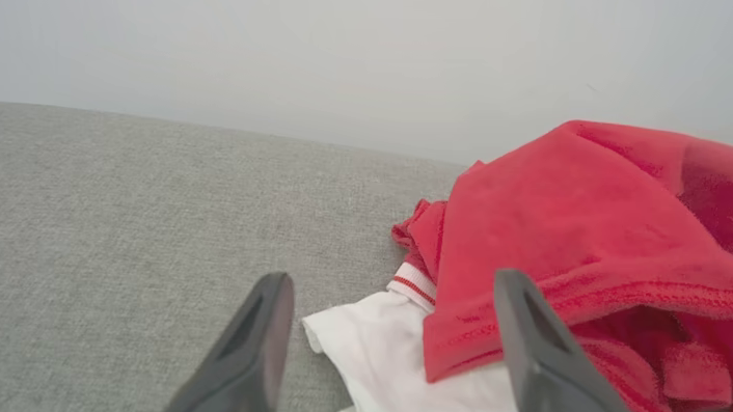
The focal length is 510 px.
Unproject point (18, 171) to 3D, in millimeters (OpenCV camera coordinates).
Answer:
(-202, -20, 304)

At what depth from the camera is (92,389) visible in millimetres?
187

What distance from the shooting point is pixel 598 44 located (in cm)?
56.1

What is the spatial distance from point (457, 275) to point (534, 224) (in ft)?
0.12

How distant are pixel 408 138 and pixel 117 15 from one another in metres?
0.35

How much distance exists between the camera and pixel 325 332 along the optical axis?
201 millimetres

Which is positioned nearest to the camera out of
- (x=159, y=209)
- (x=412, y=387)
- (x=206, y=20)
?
(x=412, y=387)

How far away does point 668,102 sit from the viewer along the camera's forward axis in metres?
0.60

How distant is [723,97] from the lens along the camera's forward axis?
23.25 inches

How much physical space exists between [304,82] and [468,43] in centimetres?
19.4

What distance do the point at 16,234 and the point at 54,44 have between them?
413mm

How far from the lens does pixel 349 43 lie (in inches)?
22.47

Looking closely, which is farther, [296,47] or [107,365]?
[296,47]

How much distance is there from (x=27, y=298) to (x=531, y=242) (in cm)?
20.7

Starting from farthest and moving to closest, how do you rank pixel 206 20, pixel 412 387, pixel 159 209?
pixel 206 20 > pixel 159 209 > pixel 412 387

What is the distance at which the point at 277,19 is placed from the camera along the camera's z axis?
558 mm

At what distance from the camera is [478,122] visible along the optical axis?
2.034 feet

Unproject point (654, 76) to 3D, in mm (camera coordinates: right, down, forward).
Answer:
(344, -155, 580)

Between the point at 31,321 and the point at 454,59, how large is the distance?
0.48m

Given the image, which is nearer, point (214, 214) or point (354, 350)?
point (354, 350)

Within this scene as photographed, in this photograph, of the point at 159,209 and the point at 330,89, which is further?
the point at 330,89

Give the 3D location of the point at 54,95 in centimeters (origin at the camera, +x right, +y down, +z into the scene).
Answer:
(-35.9, -12.7, 60.3)

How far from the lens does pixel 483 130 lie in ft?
2.05
